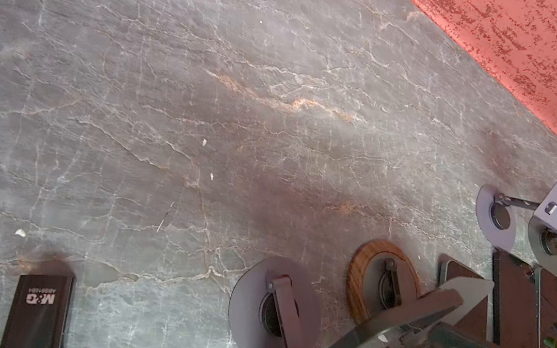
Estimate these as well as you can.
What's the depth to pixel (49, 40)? About 24.2 cm.
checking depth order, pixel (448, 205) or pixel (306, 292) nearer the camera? The closer one is pixel (306, 292).
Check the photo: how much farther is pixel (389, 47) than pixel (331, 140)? Pixel (389, 47) is 9.5 cm farther back.
